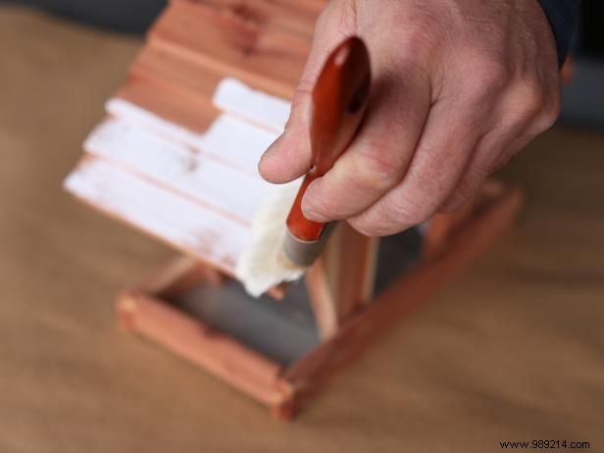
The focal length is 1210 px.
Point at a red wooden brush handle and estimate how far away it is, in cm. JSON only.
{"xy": [333, 121], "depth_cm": 44.6}
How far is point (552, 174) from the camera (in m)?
0.894
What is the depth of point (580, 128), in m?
0.943
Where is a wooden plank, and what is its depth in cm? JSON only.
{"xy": [399, 300], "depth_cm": 74.3}
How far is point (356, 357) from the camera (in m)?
0.739
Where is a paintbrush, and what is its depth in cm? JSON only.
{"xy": [327, 144], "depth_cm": 46.0}
